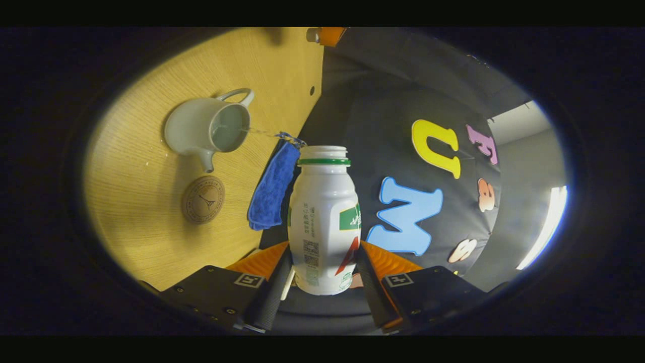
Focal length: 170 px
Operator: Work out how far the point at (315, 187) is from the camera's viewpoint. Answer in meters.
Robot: 0.107 m from the camera.
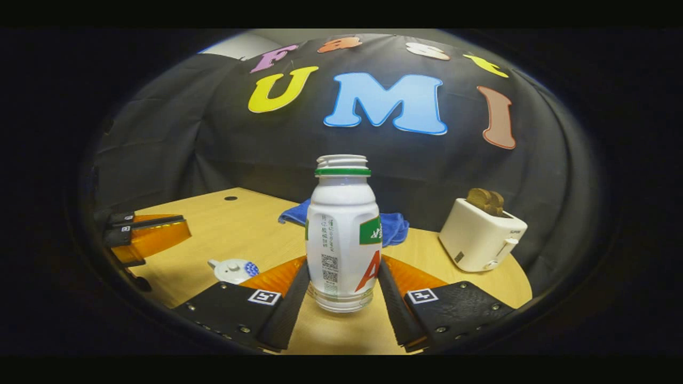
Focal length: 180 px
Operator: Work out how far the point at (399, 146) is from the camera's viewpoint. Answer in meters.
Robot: 0.457 m from the camera.
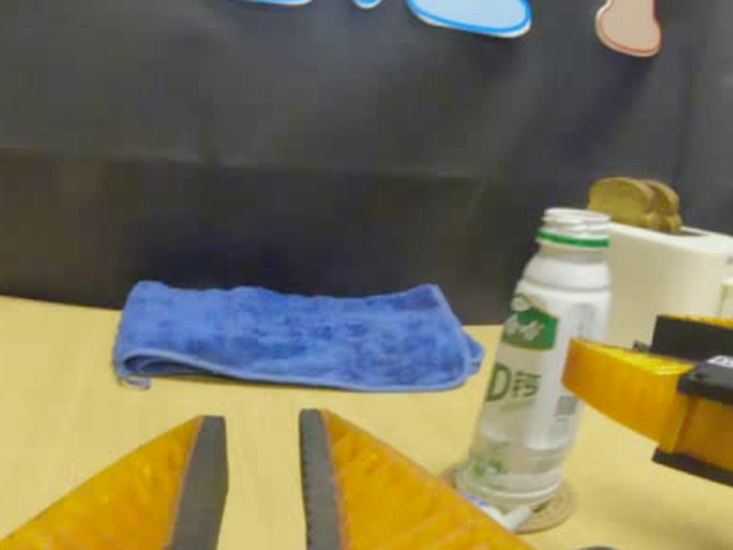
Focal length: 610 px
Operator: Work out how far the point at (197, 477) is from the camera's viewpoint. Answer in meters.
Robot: 0.116 m from the camera.
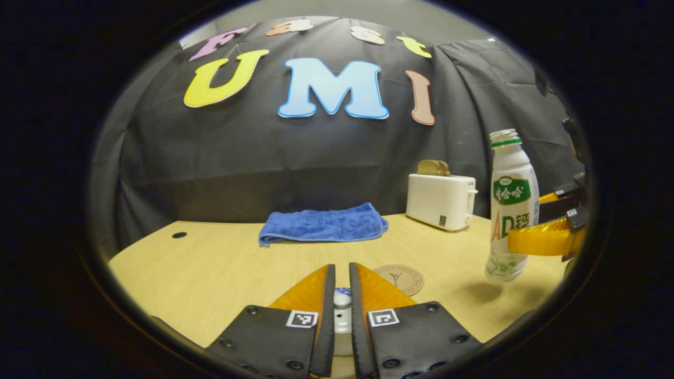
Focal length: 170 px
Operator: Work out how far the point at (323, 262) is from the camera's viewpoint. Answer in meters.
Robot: 0.315 m from the camera.
